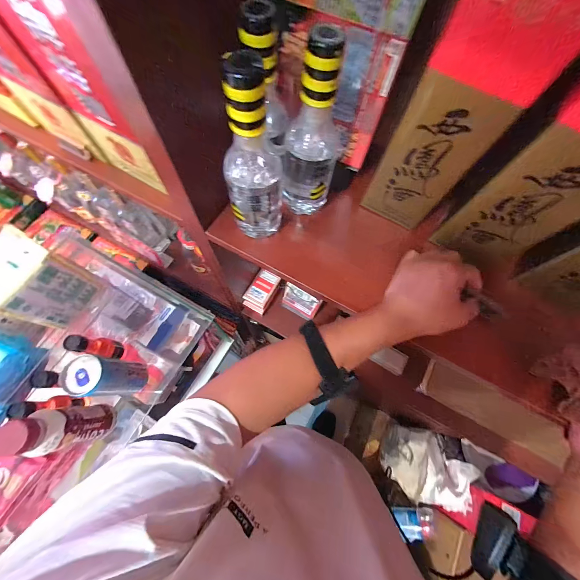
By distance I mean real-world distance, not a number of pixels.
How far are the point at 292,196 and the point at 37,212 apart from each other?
3.375 feet

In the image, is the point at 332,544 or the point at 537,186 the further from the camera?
the point at 537,186

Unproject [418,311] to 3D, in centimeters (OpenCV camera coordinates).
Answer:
(14.8, 2.5, 30.5)

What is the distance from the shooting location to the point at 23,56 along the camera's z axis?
0.29 metres

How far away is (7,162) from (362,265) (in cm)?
100.4

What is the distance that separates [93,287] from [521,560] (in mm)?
656

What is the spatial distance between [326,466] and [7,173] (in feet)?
3.64

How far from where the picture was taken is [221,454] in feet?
0.77

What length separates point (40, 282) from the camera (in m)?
0.35

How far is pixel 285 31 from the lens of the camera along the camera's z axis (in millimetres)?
282

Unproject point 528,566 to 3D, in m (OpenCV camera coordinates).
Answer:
(0.246, 0.286, 0.273)

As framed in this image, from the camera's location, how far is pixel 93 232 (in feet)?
2.94

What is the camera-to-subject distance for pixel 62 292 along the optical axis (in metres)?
0.39

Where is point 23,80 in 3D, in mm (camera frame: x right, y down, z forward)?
(-335, -264, 333)

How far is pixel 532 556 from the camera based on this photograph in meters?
0.27

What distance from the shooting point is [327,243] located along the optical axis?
15.92 inches

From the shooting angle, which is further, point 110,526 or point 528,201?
point 528,201

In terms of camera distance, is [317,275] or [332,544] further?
[317,275]

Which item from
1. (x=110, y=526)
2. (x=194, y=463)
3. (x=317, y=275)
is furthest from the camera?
(x=317, y=275)

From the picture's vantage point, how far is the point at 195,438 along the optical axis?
8.60 inches

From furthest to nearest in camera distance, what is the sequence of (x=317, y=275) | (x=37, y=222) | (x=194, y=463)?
(x=37, y=222) → (x=317, y=275) → (x=194, y=463)

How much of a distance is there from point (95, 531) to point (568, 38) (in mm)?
440

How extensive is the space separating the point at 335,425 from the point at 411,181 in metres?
1.22
